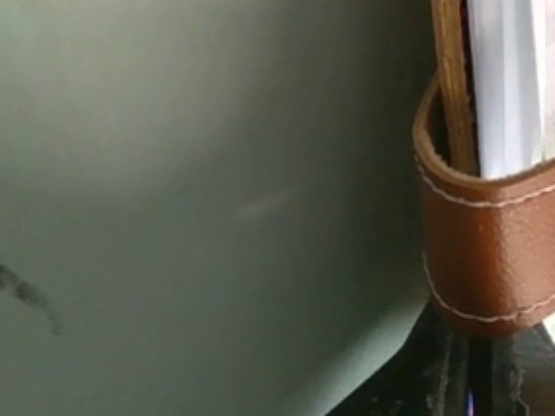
Taking 4 cm as the threshold, is the spot at 34,317 beyond it from the camera? Write 1 for yes and 0 for no.
1
Report the depth value at the spot at 509,98.
12 cm
Has the spot at 96,250 got more than 6 cm of space between it and the camera? Write 1 for yes and 0 for no.
1
Which has the larger depth value, the spot at 36,149 or the spot at 274,225?
the spot at 274,225
